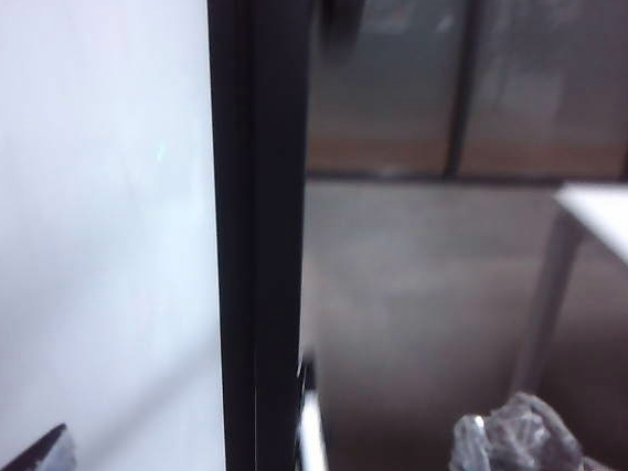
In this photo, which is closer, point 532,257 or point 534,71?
point 532,257

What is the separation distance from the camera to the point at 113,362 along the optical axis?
252mm

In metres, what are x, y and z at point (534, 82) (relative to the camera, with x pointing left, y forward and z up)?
(-1.196, 2.743, 0.832)

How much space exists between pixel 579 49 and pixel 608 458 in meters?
2.18

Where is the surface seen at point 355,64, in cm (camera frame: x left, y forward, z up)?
(-22.4, 268.8, 91.5)

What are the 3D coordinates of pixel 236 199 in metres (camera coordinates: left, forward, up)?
(0.033, 0.215, 0.016)

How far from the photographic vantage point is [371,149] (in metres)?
2.88

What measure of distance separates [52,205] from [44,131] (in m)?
0.03

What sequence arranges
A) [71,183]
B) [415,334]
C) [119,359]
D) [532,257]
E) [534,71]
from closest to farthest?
[71,183] → [119,359] → [415,334] → [532,257] → [534,71]

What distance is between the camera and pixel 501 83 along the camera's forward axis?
274.5 cm

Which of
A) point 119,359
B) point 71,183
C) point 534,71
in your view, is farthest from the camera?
point 534,71

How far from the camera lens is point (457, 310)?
6.212 ft

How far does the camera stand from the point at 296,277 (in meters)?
0.22

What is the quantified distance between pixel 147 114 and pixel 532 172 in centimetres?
308.3

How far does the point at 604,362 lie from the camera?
5.303 feet

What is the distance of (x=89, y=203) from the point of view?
21.5cm

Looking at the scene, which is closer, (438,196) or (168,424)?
(168,424)

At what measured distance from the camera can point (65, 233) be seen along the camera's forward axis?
21.9 centimetres

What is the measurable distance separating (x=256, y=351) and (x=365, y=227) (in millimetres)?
2262

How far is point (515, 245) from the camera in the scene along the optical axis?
2363 millimetres

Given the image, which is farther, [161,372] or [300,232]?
[161,372]

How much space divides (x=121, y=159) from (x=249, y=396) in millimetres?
133

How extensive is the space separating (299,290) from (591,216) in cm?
83.0
